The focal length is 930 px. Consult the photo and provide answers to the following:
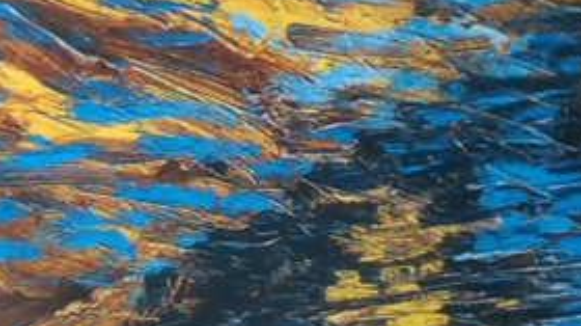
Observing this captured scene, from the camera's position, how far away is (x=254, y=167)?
0.341 metres

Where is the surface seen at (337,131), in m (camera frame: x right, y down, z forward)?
(0.017, -0.011, 0.342)

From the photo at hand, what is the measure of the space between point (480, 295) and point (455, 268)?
14 mm

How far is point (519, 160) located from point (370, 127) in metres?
0.057

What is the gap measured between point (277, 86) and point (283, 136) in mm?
18

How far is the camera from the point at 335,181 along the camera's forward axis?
343 millimetres

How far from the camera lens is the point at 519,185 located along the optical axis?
34.8 centimetres

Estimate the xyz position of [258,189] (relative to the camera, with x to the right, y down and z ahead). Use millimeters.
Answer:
(-12, 10, 341)

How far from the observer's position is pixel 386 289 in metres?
0.347

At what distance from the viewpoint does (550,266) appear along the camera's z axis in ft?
1.151

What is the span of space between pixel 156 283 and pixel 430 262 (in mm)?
101

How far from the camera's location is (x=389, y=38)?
0.342 m

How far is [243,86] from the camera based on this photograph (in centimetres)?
33.8

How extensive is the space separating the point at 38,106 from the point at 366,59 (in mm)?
119

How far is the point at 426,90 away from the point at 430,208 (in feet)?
0.143

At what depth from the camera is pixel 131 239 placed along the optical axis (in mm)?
339

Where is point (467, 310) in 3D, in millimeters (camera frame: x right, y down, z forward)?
(66, 55, 350)

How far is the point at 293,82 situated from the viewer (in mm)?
340
